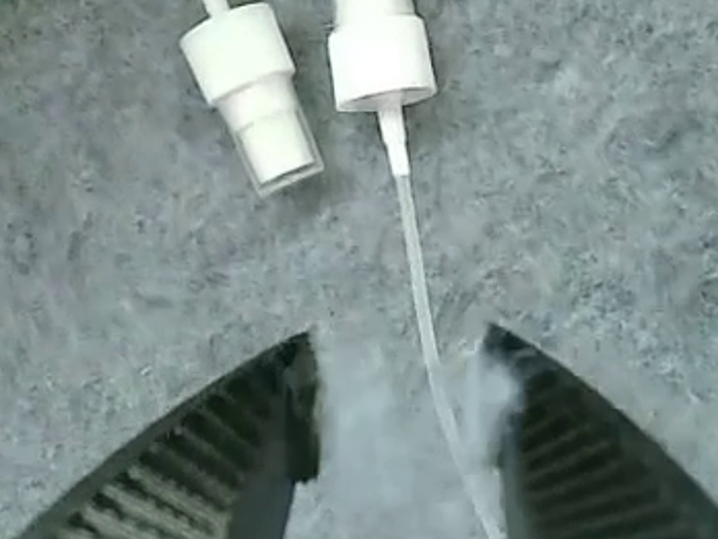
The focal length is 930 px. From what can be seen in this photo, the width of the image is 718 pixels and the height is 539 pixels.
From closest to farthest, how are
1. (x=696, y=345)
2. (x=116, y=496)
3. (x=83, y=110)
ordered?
(x=116, y=496) < (x=696, y=345) < (x=83, y=110)

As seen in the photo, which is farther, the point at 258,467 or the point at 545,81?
the point at 545,81

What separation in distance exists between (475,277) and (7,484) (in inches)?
5.46

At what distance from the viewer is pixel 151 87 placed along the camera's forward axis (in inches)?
9.22

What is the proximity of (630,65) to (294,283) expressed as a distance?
0.094m

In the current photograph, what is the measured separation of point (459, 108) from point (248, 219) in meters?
0.059

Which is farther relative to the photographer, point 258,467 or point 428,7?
point 428,7

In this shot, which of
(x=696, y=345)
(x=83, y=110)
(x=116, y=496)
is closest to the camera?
(x=116, y=496)

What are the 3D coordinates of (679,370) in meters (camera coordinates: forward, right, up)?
(0.208, 0.071, -0.022)

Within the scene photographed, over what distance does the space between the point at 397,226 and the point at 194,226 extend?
52 millimetres

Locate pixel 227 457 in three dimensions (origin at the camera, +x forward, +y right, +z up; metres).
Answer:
(0.109, -0.015, -0.022)

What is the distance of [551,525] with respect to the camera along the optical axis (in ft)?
0.312

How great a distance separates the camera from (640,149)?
205 millimetres

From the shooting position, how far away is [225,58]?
20.6 centimetres

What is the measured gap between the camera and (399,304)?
223mm

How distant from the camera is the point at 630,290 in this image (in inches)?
8.23

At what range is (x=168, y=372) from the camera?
0.240 meters

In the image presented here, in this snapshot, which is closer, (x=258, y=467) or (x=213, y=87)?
(x=258, y=467)

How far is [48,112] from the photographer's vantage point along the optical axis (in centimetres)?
24.2

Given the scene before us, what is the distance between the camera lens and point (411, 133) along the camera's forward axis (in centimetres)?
21.8

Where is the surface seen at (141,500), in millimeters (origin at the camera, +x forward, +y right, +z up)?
(100, -23, -24)

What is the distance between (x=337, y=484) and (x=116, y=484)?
133mm

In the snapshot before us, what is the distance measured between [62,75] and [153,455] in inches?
6.26
